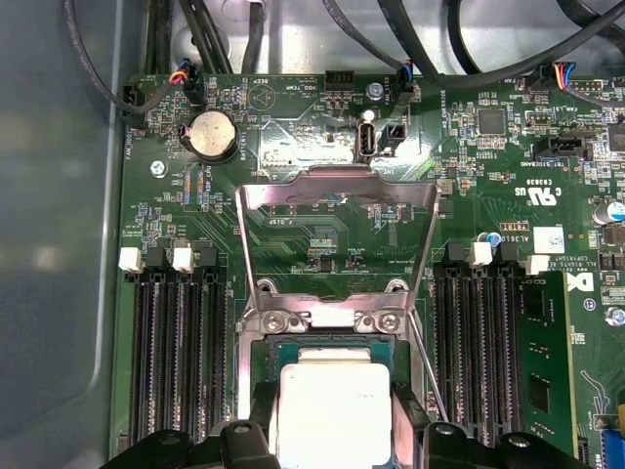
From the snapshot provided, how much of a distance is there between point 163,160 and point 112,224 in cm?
3.4

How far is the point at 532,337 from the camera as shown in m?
0.147

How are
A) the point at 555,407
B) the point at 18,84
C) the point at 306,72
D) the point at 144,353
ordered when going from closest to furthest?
1. the point at 18,84
2. the point at 555,407
3. the point at 144,353
4. the point at 306,72

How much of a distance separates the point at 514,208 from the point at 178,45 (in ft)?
0.581

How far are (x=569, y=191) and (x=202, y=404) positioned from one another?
0.181 m

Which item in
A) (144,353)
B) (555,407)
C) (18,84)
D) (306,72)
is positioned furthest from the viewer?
(306,72)

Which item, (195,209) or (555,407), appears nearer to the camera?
(555,407)

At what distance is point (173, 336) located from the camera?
0.158 meters

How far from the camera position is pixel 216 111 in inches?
6.50

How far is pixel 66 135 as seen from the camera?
13.5 cm

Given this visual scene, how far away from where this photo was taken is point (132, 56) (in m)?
0.178

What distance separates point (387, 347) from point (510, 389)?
0.052 meters

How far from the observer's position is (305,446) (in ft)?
0.474

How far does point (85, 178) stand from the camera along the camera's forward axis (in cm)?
14.7

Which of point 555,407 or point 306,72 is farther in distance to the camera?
point 306,72

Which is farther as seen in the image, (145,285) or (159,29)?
(159,29)

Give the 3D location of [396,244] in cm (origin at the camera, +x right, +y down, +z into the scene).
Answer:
(3.7, 0.3, 16.5)

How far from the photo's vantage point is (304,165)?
169mm

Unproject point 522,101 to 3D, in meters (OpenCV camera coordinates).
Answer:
(0.096, -0.062, 0.173)

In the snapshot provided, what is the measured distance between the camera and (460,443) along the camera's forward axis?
99 millimetres

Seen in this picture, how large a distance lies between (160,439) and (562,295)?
0.134 m

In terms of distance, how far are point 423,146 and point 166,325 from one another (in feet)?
0.438

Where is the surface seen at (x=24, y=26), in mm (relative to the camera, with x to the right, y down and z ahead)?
(-86, -64, 116)
